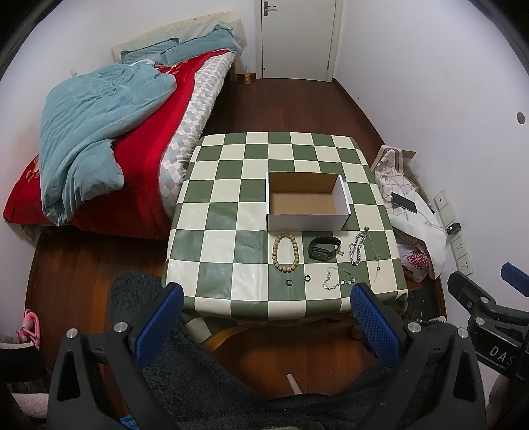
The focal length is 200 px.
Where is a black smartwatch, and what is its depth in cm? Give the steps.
Location: (320, 254)
Edge pixels: (323, 261), (324, 236)
Size in the image = sqrt((324 - 323)^2 + (261 - 236)^2) = 25 px
Actual size: about 5.7 cm
Distance from the camera = focal length * actual size / size in the image = 200 * 5.7 / 25 = 45.6 cm
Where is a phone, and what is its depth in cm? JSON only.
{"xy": [399, 200], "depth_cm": 81.6}
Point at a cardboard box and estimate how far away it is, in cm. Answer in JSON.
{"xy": [302, 200], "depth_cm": 51.3}
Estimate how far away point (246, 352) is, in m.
0.693
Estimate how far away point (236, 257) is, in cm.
43.8
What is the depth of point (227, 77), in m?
2.004
